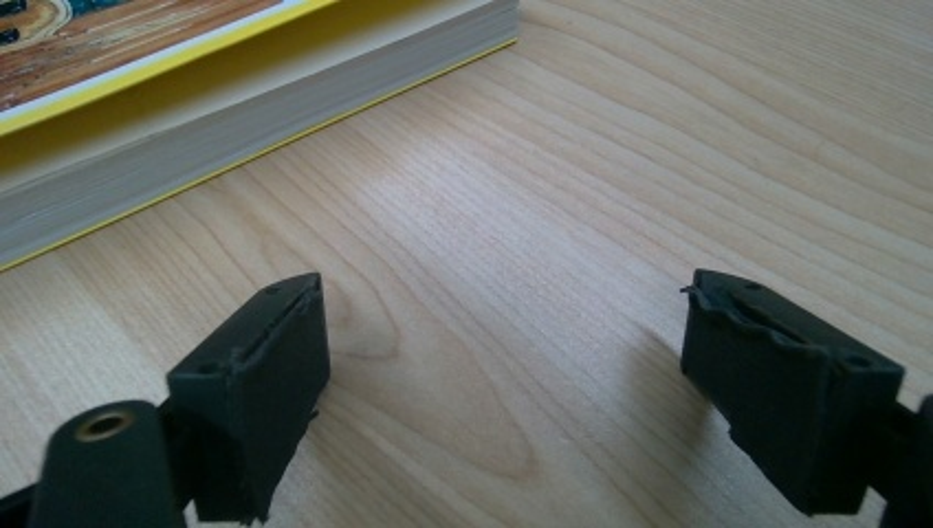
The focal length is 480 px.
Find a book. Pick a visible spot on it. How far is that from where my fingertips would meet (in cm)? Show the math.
Where the fingertips would meet: pixel (503, 300), depth ≈ 11.2 cm
Book: pixel (115, 141), depth ≈ 11.0 cm
Ahead = object depth - fingertip depth = 11.0 - 11.2 = -0.2 cm
Right of the fingertips ≈ -9.0 cm
Down from the fingertips ≈ -3.7 cm
Distance = √(ahead² + right² + down²) = √((-0.2)² + (-9.0)² + (-3.7)²) = 9.7 cm
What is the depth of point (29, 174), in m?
0.105
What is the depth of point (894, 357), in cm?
10.5
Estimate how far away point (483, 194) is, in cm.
12.6
